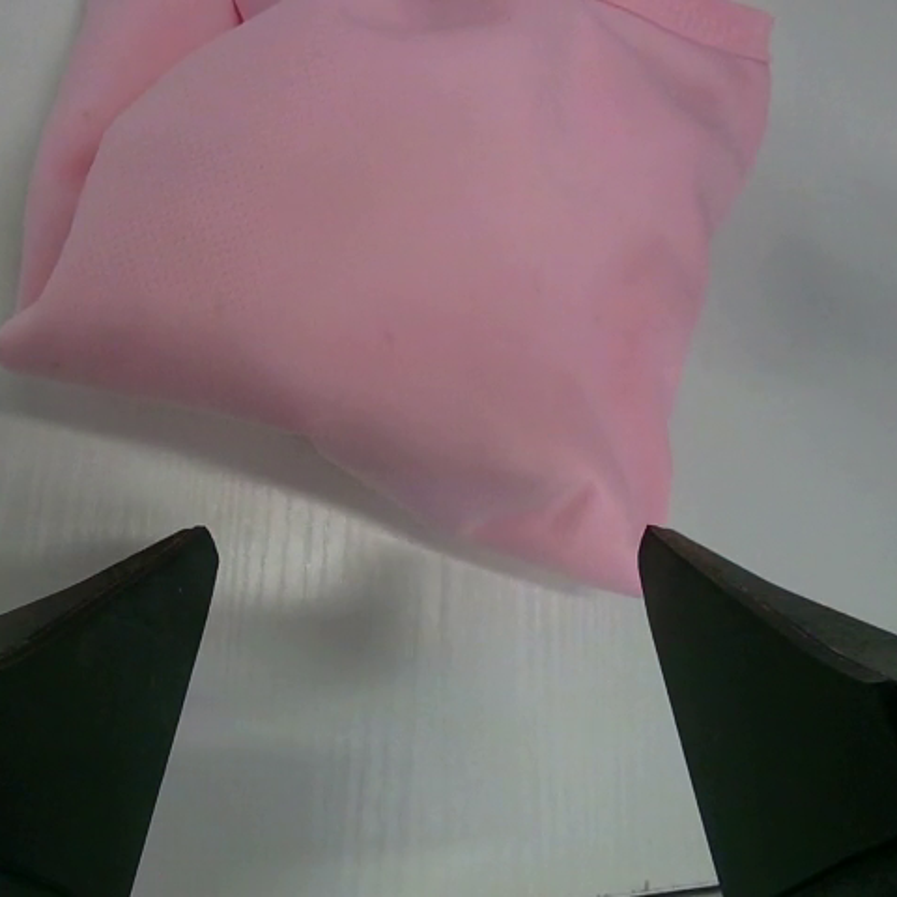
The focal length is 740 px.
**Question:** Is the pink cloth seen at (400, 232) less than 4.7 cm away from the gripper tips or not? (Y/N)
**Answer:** N

